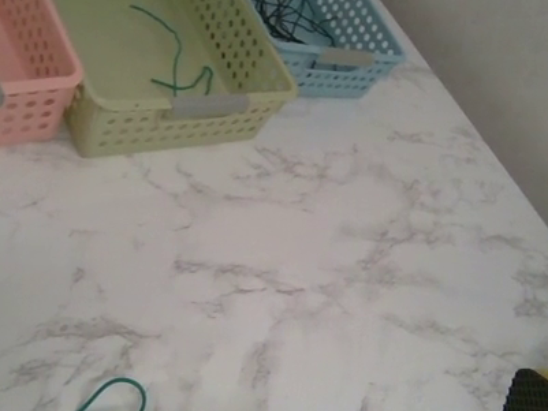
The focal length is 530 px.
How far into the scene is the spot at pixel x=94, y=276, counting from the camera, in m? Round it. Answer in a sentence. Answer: The distance between the lens and the spot at pixel x=94, y=276 is 0.41 meters.
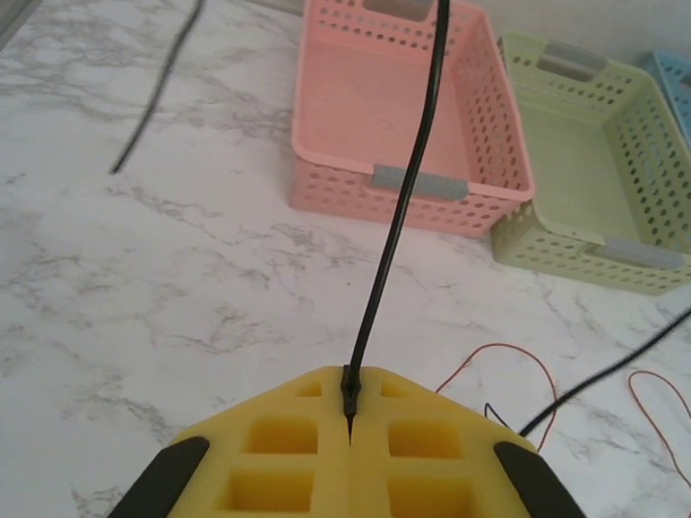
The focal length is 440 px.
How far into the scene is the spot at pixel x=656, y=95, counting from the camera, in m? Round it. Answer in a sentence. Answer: The distance between the lens and the spot at pixel x=656, y=95 is 0.52 meters.
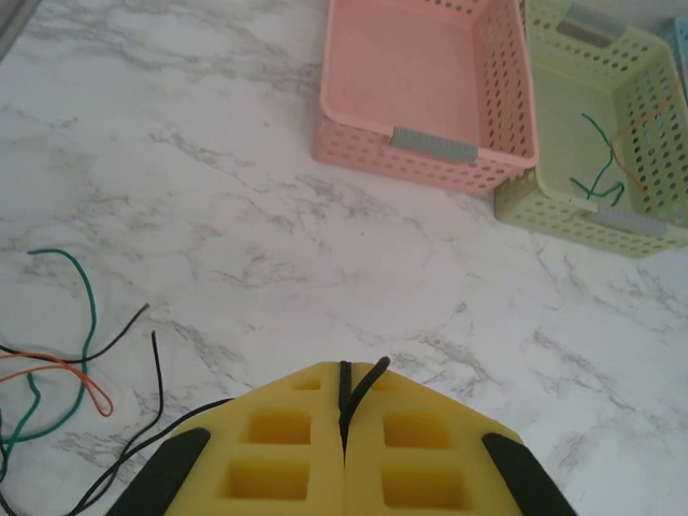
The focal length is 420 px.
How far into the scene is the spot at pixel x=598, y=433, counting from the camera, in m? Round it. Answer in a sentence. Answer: The distance between the lens and the spot at pixel x=598, y=433 is 0.39 meters.
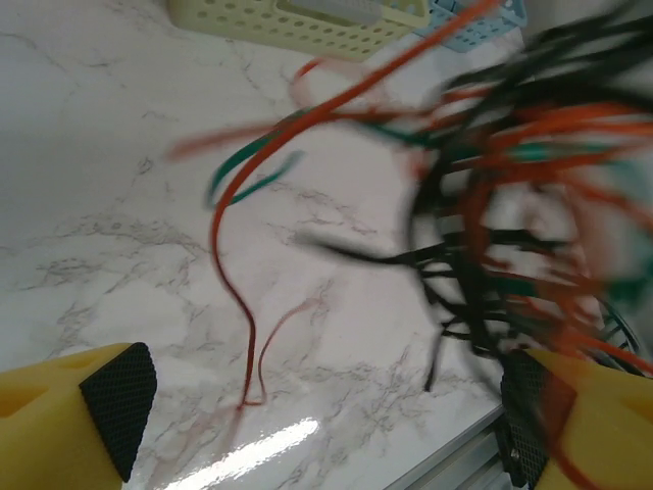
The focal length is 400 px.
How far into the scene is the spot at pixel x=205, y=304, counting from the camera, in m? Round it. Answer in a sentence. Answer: The distance between the lens and the spot at pixel x=205, y=304 is 0.26 meters.
